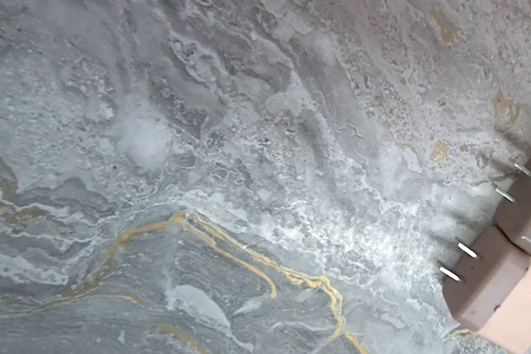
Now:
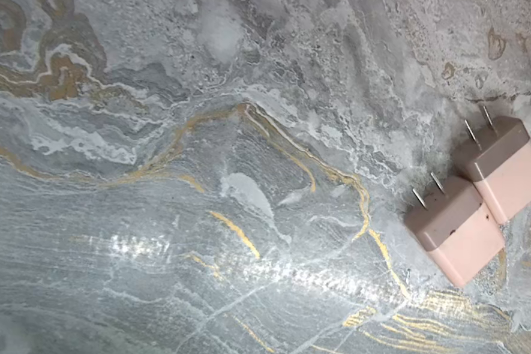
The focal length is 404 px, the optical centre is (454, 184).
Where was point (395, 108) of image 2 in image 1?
[369, 201]
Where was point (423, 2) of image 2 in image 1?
[402, 71]
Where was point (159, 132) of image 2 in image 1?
[89, 251]
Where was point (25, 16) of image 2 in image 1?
out of view
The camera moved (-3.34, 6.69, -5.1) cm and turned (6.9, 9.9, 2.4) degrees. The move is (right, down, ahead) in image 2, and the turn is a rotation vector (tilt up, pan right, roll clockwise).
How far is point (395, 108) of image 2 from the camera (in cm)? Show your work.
In image 1: (369, 201)
Lens distortion: small, but non-square pixels can throw off triangulation
Depth by eye: about 21.4 cm
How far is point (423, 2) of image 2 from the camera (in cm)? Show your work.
In image 1: (402, 71)
Lens distortion: small, but non-square pixels can throw off triangulation
Depth by eye: about 20.9 cm
